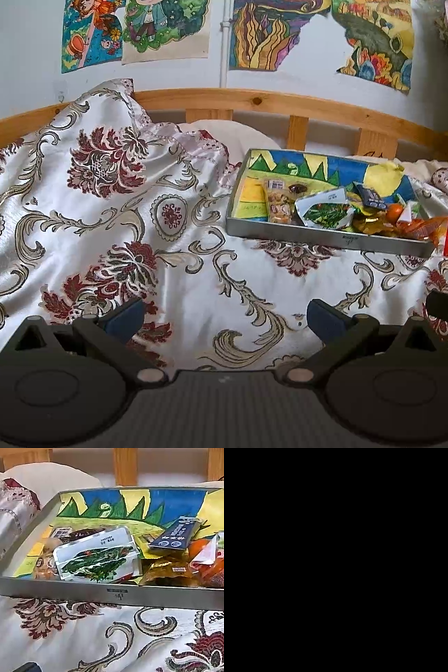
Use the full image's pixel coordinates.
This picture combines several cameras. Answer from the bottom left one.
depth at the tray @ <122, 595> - 346 mm.
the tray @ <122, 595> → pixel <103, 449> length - 390 mm.
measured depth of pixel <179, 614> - 317 mm.
